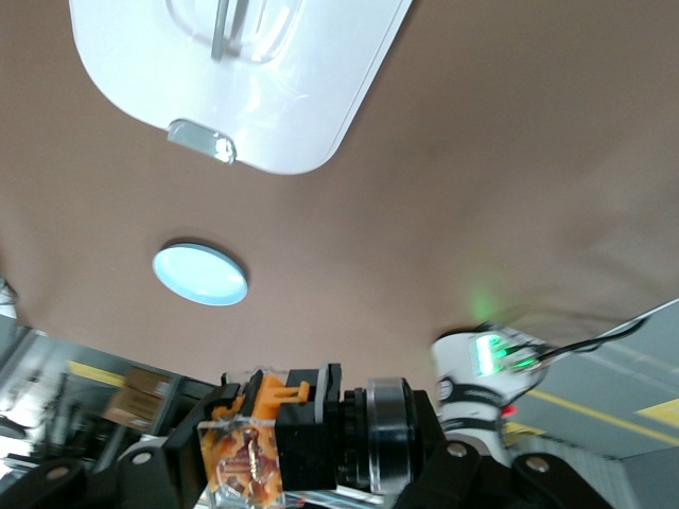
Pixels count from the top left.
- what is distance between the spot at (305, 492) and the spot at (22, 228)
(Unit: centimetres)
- about 93.8 centimetres
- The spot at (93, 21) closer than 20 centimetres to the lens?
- nope
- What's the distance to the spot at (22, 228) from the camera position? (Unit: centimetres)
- about 81.2 centimetres
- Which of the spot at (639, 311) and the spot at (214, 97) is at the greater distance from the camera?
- the spot at (639, 311)
